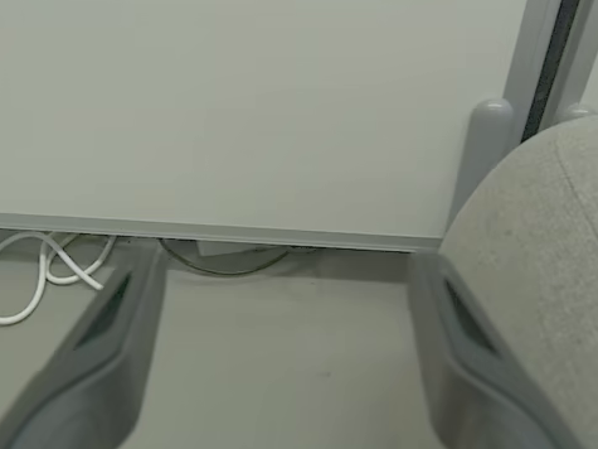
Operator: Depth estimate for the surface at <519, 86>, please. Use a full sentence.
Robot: From the viewpoint of this photo, the surface at <519, 86> is 0.579 m away.
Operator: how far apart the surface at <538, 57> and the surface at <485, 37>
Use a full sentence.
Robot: Going straight from the surface at <538, 57> to the surface at <485, 37> covers 0.057 m.
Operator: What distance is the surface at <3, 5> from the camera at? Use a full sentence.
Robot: The camera depth at the surface at <3, 5> is 0.541 m.
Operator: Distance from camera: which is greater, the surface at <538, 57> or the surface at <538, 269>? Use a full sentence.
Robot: In terms of distance to the camera, between the surface at <538, 57> and the surface at <538, 269> the larger belongs to the surface at <538, 57>.
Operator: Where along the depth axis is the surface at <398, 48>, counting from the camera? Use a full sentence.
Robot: The distance between the camera and the surface at <398, 48> comes out to 0.558 m.
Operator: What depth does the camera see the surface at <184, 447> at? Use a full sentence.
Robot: Looking through the camera, the surface at <184, 447> is about 0.528 m away.
